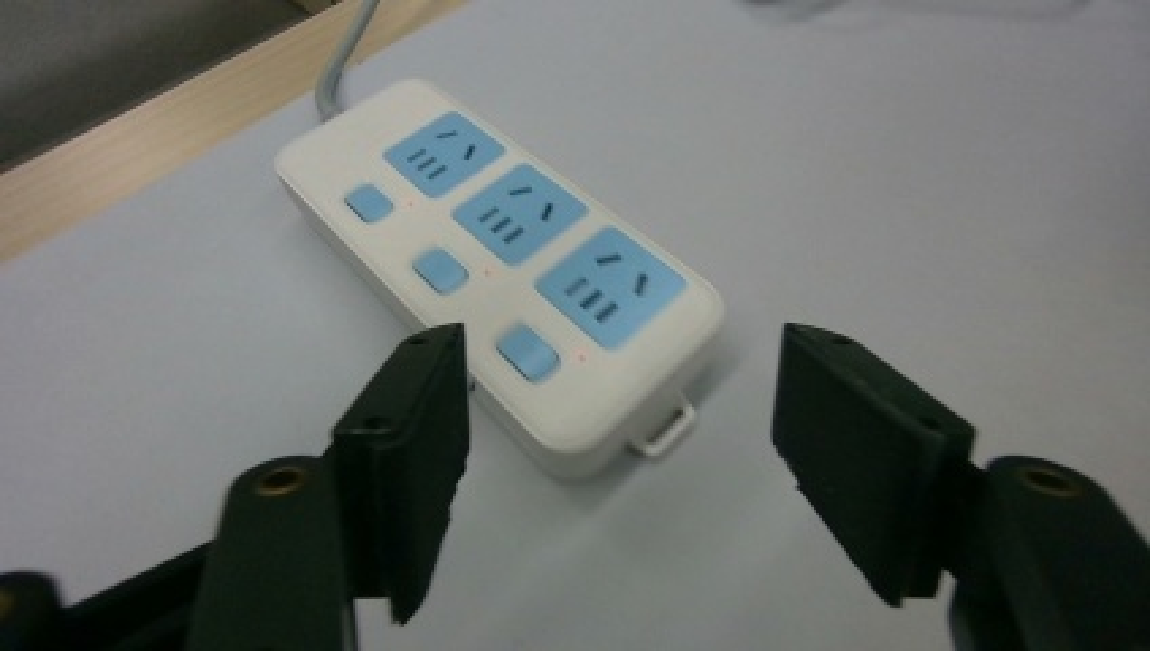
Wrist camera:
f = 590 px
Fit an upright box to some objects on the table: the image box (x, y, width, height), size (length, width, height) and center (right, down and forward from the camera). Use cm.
- white power strip: [277, 81, 447, 396]; [16.9, 7.2, 3.2]; [-3.0, -2.2, 20.6] cm

